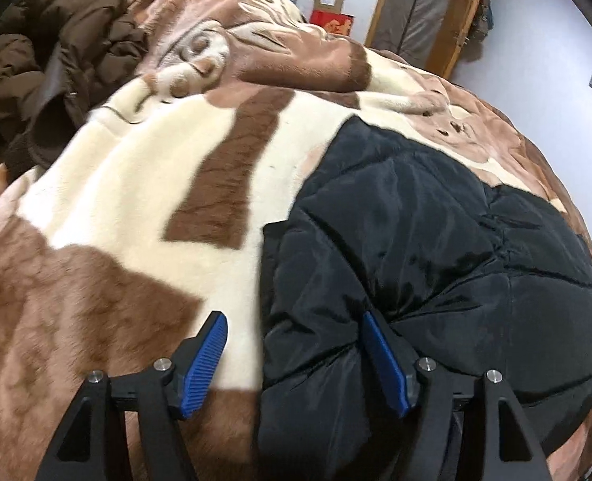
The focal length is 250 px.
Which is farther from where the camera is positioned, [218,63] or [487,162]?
[487,162]

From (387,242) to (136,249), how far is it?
176 mm

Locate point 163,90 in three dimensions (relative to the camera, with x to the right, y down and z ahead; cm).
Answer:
(-20.1, -23.2, 29.0)

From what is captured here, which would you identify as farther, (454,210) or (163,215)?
(163,215)

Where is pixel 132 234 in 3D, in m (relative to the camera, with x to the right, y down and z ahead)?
(-0.131, -0.006, 0.170)

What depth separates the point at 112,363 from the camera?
0.370 ft

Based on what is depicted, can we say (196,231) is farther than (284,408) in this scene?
Yes

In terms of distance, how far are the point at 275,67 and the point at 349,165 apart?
35.7cm

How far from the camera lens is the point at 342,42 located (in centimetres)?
45.3

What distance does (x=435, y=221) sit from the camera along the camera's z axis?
0.422 feet

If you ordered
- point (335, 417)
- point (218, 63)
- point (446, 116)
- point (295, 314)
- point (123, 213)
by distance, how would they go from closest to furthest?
point (335, 417) < point (295, 314) < point (123, 213) < point (218, 63) < point (446, 116)

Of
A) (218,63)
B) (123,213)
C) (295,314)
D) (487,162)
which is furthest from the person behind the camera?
(487,162)

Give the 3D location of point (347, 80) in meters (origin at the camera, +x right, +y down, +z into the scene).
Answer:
(0.103, -0.320, 0.414)

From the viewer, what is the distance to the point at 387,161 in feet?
0.494

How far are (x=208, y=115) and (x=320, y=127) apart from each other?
0.150 m

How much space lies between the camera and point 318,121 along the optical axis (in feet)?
1.035

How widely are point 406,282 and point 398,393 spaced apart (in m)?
0.069

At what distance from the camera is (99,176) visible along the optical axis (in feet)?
0.609

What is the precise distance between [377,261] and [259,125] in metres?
0.241

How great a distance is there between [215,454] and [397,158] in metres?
0.216

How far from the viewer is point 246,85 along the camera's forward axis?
14.95 inches

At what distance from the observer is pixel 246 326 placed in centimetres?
14.8

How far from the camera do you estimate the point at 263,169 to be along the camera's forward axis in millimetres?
242
